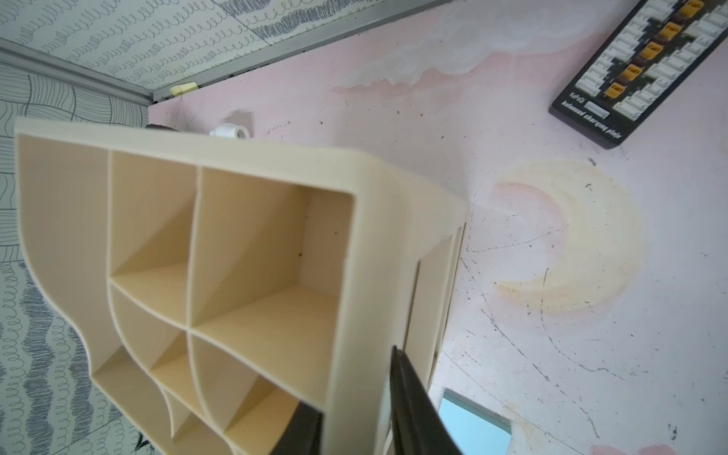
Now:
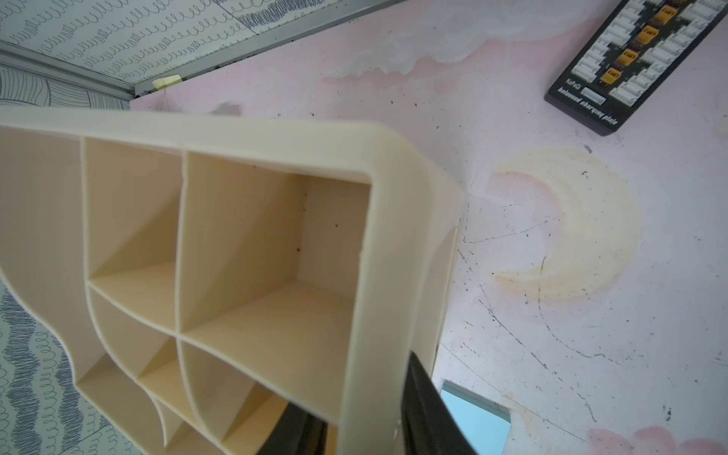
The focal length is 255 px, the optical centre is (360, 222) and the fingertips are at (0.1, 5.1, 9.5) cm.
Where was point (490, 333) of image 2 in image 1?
[492, 342]
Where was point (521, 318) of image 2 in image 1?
[523, 329]
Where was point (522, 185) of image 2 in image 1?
[525, 196]
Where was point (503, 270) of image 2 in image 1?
[505, 280]
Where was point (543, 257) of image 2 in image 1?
[546, 268]
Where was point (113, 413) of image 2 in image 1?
[124, 404]
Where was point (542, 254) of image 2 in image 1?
[544, 266]
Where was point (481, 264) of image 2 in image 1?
[483, 273]
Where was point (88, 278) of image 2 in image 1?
[110, 276]
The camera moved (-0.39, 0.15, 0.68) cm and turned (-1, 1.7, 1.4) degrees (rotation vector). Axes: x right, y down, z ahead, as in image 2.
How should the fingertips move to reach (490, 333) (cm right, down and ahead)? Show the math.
Match in image 1: (492, 342)
Lens distortion: small
With the camera's turn undone = (492, 342) rotated by (1, -1.7, -1.4) degrees = (484, 332)
Parallax in x = 484 - 490 = -6 px, too small to triangulate
Depth by eye: about 29.7 cm
Right of the camera: about 15.2 cm
Down from the camera: about 12.0 cm
From the fingertips = (right, down, depth) - fingertips = (15.2, 12.0, 29.7) - (0.1, 5.1, 9.5) = (15.1, 6.9, 20.2) cm
Is that point where the fingertips would close? no
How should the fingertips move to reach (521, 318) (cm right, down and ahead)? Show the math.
Match in image 1: (523, 329)
Lens distortion: small
With the camera's turn undone = (523, 329) rotated by (1, -1.7, -1.4) degrees = (514, 318)
Parallax in x = 514 - 521 = -7 px, too small to triangulate
Depth by eye: about 28.4 cm
Right of the camera: about 18.0 cm
Down from the camera: about 10.0 cm
From the fingertips = (right, down, depth) - fingertips = (18.0, 10.0, 28.4) - (0.1, 5.1, 9.5) = (17.9, 4.9, 18.9) cm
Is that point where the fingertips would close? no
